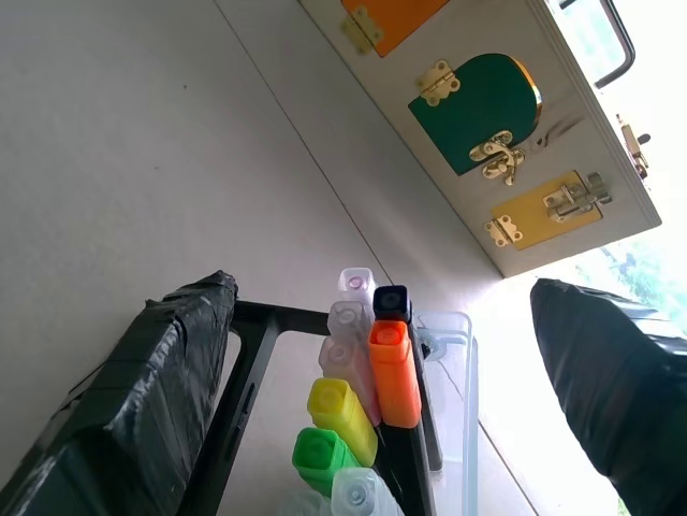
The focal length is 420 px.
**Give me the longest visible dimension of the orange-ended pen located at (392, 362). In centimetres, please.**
2.8 centimetres.

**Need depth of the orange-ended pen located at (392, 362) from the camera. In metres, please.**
0.102 metres.

